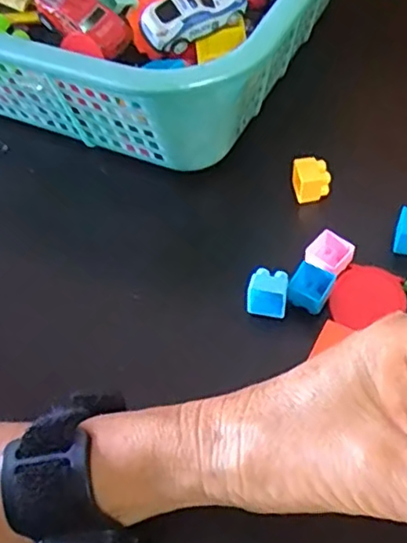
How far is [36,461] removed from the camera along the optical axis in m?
0.229

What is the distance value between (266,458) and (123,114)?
0.232 meters

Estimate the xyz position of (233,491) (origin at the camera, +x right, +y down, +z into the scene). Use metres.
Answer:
(0.010, 0.075, 0.208)

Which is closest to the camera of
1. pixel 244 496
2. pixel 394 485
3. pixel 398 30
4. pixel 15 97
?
pixel 394 485

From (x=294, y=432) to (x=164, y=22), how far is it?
9.92 inches

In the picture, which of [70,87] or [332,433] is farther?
[70,87]

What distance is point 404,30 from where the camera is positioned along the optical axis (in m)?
0.512

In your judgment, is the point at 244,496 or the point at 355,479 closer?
the point at 355,479

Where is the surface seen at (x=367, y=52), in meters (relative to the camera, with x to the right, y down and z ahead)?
(0.143, -0.191, 0.521)

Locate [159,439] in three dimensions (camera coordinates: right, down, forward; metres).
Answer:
(-0.016, 0.061, 0.220)

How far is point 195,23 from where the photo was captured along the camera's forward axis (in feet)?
1.140

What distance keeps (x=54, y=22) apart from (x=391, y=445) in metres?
0.313

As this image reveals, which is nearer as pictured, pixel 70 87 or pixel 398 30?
pixel 70 87

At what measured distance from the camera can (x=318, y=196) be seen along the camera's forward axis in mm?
376

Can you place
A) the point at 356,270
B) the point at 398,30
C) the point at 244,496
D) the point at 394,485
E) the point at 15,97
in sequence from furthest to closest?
the point at 398,30, the point at 15,97, the point at 356,270, the point at 244,496, the point at 394,485

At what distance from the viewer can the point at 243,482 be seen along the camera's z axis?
0.205 metres

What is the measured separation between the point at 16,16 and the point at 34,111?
0.060m

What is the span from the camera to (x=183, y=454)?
0.703ft

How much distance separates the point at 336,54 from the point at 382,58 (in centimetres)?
4.3

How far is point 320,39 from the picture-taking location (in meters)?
0.509

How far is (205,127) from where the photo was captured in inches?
13.83

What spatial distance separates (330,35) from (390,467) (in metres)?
0.422

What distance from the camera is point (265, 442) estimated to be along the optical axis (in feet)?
0.660
